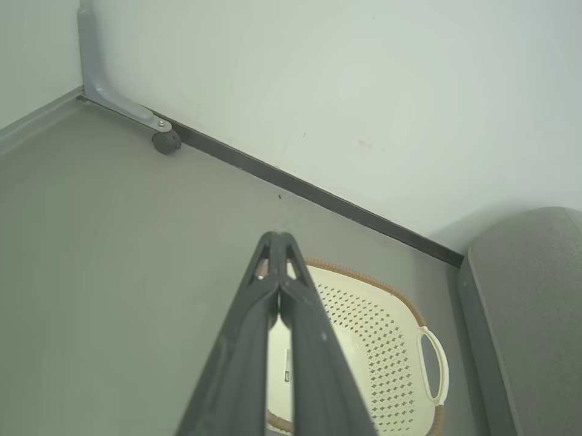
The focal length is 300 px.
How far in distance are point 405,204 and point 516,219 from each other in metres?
0.237

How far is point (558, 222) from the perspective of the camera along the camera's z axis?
0.589m

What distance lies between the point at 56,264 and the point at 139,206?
0.599 ft

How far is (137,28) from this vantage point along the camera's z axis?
1.908 feet

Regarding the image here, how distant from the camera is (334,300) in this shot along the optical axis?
535 millimetres

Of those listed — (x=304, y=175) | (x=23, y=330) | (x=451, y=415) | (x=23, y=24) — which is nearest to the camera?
(x=23, y=330)

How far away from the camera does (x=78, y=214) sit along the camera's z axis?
1.687 ft

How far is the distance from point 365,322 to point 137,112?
662 mm

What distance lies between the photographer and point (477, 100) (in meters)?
0.572

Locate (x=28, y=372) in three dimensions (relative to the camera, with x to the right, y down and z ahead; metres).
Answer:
(-0.349, 0.206, 0.347)

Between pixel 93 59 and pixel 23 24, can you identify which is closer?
pixel 23 24

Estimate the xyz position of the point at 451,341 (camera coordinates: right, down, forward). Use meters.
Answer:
(0.381, 0.293, 0.691)

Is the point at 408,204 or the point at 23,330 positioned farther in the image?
the point at 408,204

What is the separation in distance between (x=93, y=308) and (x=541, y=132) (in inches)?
34.31

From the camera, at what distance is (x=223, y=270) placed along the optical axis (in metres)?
0.565

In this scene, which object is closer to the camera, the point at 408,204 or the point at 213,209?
the point at 213,209

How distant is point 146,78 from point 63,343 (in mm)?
562

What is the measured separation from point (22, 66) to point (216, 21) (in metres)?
0.350

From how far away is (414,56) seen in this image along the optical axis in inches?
21.36

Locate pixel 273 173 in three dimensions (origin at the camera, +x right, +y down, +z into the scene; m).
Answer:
(-0.043, -0.115, 0.760)

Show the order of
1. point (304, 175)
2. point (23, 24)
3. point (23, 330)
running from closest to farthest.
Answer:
point (23, 330)
point (23, 24)
point (304, 175)

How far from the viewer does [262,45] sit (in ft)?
1.873

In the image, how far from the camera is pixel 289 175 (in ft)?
2.491
